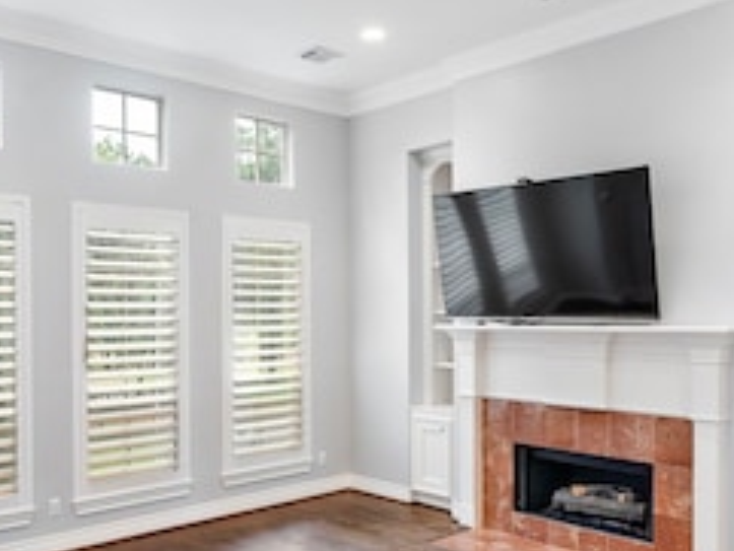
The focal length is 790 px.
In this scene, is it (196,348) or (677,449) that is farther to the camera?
(196,348)

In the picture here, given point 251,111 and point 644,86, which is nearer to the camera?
point 644,86

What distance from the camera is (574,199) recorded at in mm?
4594

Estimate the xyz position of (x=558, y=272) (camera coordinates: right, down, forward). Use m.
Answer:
(1.13, 0.00, 4.72)

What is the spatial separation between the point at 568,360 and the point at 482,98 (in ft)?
6.00

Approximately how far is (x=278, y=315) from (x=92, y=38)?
2270 millimetres

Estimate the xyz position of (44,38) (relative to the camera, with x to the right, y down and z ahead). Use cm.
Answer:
(-193, -140, 478)

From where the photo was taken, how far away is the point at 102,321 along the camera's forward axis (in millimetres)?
4947

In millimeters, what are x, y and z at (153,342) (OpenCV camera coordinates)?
(-1417, 458, 5202)

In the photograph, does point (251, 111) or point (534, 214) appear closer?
point (534, 214)

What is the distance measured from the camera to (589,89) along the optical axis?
4.79 m

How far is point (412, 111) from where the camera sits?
6037 millimetres

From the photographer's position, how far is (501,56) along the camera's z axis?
5245mm

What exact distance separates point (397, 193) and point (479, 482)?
225 centimetres

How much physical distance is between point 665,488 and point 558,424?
0.75 metres

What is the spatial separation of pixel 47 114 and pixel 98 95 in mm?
437

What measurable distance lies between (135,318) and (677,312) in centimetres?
329

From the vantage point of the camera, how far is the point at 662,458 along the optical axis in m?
4.35

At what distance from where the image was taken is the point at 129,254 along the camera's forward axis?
201 inches

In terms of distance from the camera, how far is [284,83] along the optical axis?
6.04 meters

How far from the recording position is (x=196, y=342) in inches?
214
